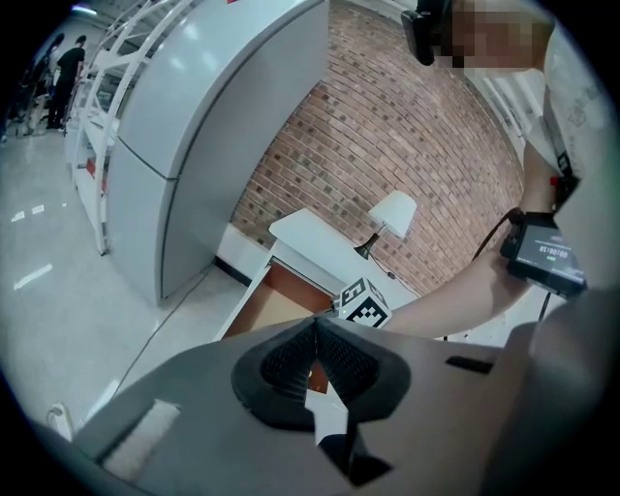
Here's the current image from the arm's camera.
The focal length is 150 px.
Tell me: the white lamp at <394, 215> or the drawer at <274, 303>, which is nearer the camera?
drawer
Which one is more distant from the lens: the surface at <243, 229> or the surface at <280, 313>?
surface at <243, 229>
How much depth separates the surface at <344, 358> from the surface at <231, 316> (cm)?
21.6
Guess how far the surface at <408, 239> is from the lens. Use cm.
91.3
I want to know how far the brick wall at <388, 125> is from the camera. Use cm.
68.5
